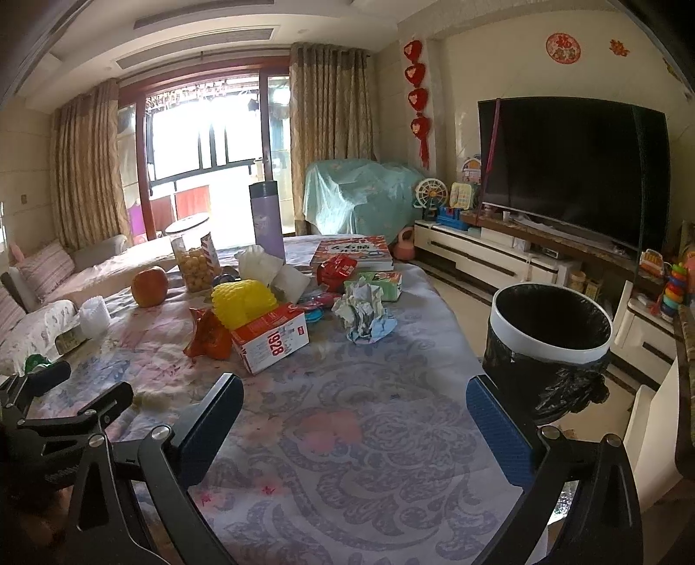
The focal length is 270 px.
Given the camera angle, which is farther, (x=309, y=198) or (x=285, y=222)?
(x=285, y=222)

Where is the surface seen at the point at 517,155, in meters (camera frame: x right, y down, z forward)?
(0.929, -0.803, 1.139)

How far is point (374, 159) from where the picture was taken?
258.9cm

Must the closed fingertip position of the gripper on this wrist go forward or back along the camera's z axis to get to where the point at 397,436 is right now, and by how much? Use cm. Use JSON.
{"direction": "forward", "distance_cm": 6.7}

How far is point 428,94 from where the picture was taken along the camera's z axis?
1.602 meters

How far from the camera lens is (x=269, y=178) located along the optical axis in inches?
92.87

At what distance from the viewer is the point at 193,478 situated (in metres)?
0.056

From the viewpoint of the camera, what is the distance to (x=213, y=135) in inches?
107.79

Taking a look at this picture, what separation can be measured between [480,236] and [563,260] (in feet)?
1.741

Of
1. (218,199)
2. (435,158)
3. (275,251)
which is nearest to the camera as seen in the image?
(275,251)

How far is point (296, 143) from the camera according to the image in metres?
2.162

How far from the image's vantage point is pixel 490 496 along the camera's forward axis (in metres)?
0.133

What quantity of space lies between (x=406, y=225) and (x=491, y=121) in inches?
38.96

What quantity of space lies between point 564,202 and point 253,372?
1.492 meters

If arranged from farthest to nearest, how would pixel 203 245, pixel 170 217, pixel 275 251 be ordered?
1. pixel 170 217
2. pixel 275 251
3. pixel 203 245

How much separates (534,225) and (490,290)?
1.520 ft

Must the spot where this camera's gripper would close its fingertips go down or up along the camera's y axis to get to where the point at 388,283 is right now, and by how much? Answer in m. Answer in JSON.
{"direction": "up", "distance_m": 0.060}

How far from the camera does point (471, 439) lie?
18.1 cm

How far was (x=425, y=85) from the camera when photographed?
5.176ft

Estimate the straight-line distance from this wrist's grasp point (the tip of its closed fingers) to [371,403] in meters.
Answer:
0.118

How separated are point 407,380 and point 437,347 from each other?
0.202 feet

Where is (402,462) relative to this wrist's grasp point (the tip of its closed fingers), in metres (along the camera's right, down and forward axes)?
(0.036, 0.087, 0.044)

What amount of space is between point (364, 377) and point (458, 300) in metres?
1.288

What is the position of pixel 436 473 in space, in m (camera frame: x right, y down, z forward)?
(0.062, 0.128, 0.160)

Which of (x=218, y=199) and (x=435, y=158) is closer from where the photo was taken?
(x=435, y=158)

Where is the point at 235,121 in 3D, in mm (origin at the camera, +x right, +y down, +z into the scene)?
(-1540, -2338, 2714)

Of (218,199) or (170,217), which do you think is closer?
(170,217)
